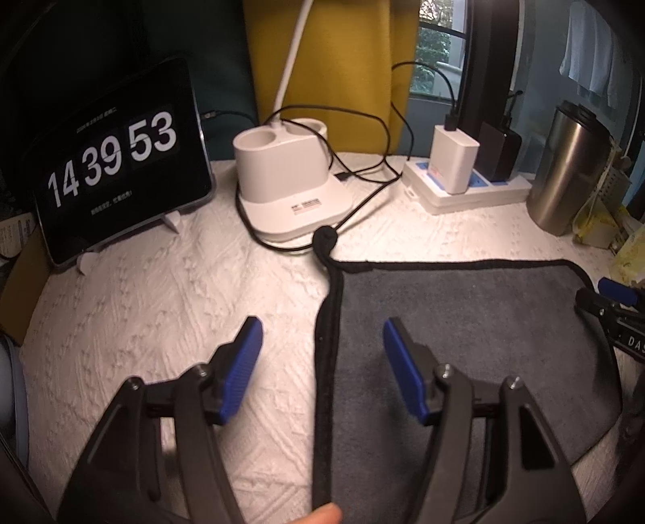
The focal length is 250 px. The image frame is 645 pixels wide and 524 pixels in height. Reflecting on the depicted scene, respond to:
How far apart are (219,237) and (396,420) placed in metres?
0.20

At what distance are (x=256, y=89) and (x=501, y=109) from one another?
1.342ft

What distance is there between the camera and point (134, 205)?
0.21 m

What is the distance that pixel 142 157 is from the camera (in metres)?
0.20

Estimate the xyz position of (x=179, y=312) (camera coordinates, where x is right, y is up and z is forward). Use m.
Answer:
(-0.111, -0.041, 0.169)

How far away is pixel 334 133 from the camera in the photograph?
0.866 ft

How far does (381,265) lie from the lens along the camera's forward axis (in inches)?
7.16

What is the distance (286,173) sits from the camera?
8.51 inches

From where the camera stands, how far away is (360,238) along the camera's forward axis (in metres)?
0.21

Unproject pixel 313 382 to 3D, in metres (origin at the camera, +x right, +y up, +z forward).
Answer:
(-0.004, -0.075, 0.140)

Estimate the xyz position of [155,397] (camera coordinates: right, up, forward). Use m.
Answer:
(-0.058, -0.048, 0.063)

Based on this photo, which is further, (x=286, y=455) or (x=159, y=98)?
(x=159, y=98)

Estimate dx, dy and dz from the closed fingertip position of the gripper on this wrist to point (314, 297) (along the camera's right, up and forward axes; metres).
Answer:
(-0.004, 0.008, 0.047)

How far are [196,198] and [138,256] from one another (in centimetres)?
8.8

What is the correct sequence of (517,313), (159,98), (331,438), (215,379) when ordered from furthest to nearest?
(159,98) > (517,313) > (331,438) > (215,379)

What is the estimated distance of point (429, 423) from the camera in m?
0.06

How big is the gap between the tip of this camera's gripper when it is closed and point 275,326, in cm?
4.6

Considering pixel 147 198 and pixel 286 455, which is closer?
pixel 286 455

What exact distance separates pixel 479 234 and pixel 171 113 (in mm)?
347

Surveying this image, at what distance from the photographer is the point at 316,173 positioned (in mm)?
234

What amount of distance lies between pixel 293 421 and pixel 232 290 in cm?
10.6

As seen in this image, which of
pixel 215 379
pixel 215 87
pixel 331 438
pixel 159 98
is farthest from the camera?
pixel 215 87

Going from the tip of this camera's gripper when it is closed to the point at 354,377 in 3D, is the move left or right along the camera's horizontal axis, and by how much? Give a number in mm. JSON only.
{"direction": "right", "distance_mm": 20}

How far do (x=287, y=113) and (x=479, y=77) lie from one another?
1.133 ft

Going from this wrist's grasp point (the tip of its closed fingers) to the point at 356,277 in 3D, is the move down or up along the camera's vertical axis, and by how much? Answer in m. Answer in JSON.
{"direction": "up", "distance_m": 0.023}

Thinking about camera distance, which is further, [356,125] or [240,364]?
[356,125]

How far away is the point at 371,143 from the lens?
0.27 metres
